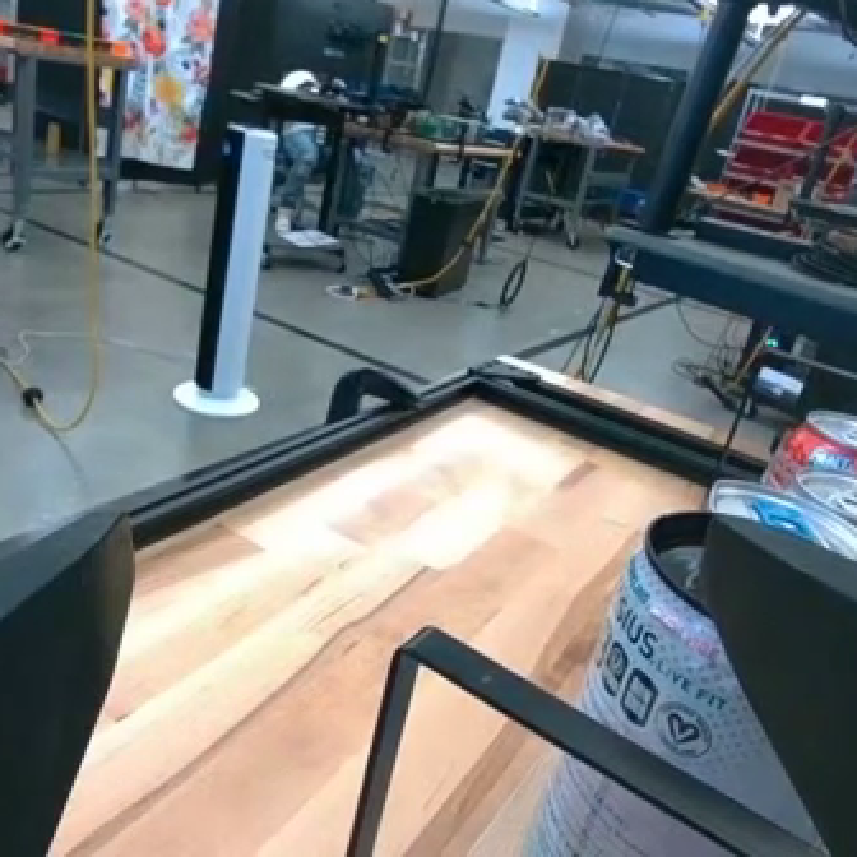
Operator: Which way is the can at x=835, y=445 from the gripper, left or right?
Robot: right
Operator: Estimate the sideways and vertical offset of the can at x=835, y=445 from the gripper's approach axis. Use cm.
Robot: 23.1cm to the right, then 10.2cm down
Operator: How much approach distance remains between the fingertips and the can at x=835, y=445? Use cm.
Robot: 28.0cm
